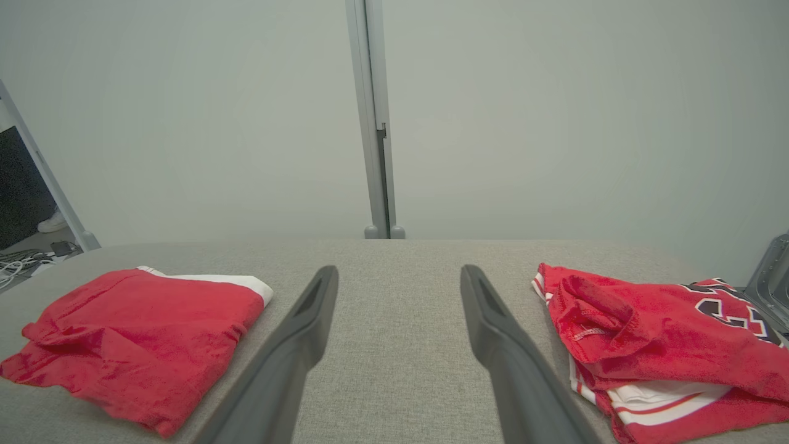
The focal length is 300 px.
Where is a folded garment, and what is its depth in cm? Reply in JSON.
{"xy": [135, 333], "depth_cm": 25.0}
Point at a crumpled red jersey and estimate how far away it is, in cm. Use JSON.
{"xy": [647, 333], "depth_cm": 21.1}
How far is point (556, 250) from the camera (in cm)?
44.8
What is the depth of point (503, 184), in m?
0.745
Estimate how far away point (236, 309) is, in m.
0.299
